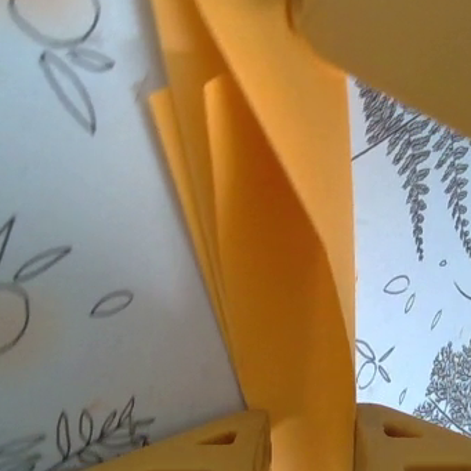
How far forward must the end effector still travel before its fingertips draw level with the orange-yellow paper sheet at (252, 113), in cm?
0.8 cm

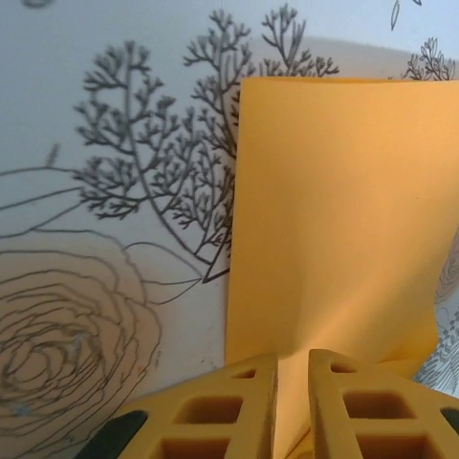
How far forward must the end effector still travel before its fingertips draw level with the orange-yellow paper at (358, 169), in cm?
1.1 cm

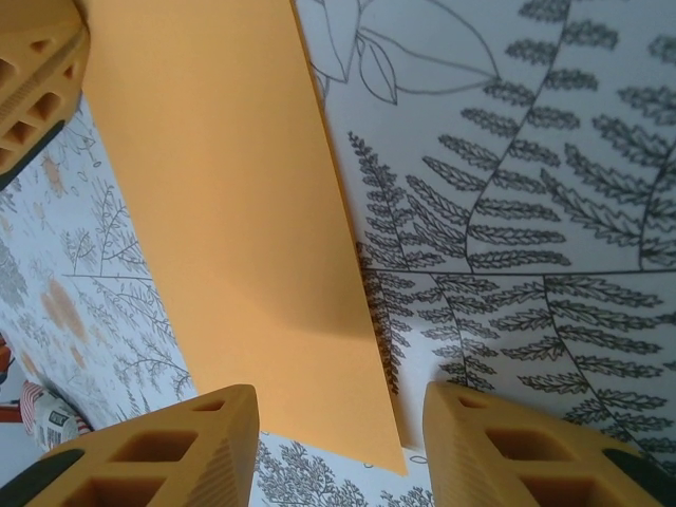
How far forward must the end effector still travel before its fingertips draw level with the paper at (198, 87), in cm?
4.0 cm

